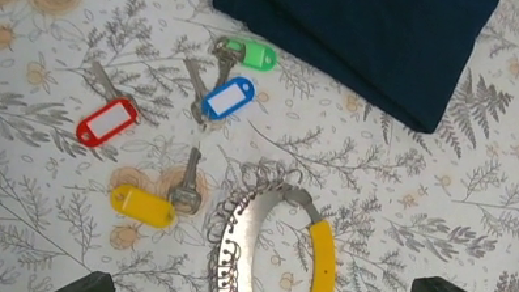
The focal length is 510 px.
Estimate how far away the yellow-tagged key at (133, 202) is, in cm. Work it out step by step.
Real size: about 5.0 cm
Opposite edges: (111, 193), (174, 219)
Size in pixels = sqrt((174 - 111)^2 + (219 - 193)^2) = 68 px
Distance = focal length * real size / size in pixels = 510 * 5.0 / 68 = 37.5 cm
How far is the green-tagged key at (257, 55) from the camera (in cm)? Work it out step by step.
Real size: about 4.2 cm
Opposite edges: (227, 47), (276, 61)
Size in pixels = sqrt((276 - 227)^2 + (61 - 47)^2) = 51 px
Distance = focal length * real size / size in pixels = 510 * 4.2 / 51 = 42.0 cm
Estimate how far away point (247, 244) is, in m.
0.396
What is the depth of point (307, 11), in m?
0.411
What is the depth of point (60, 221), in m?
0.366
